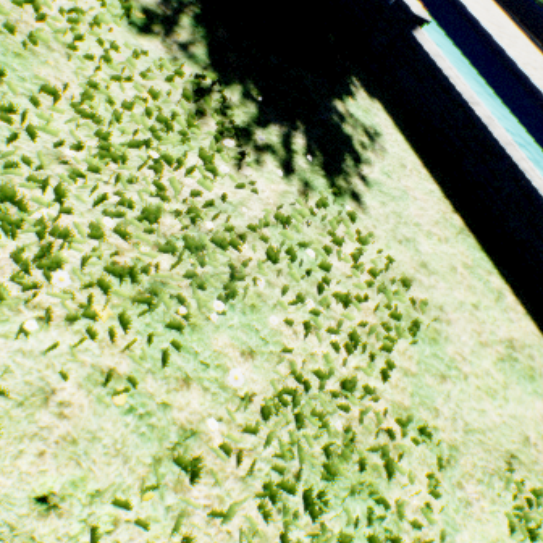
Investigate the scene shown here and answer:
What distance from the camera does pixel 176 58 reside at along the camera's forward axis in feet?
14.1

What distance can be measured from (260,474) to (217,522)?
0.33 m

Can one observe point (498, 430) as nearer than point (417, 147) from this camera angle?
Yes

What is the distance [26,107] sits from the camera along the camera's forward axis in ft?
10.2

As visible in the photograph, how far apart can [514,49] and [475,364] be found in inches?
640

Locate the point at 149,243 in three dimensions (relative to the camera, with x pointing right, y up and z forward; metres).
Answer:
(-0.71, 0.19, 3.12)

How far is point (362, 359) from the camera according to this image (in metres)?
3.71

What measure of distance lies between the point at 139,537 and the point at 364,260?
263 centimetres

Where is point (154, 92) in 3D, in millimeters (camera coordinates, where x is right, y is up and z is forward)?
(-890, 1364, 3794)

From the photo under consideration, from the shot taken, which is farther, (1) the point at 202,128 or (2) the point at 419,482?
(1) the point at 202,128

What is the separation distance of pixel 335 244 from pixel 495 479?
6.53ft

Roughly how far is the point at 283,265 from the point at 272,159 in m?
1.10

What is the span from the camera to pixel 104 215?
9.99 ft

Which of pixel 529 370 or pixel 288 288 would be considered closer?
pixel 288 288

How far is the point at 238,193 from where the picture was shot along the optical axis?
3.85m

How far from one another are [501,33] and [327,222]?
17018 millimetres

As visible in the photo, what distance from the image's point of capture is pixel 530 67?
16.4 m

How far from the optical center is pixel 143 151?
11.5 feet

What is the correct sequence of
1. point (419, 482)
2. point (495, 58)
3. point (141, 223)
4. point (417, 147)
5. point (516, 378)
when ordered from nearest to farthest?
point (141, 223), point (419, 482), point (516, 378), point (417, 147), point (495, 58)

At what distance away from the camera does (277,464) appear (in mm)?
2858

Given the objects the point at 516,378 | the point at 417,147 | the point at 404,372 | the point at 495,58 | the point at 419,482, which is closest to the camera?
the point at 419,482

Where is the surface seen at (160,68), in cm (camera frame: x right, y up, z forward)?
(-91, 167, 405)

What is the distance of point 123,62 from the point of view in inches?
149
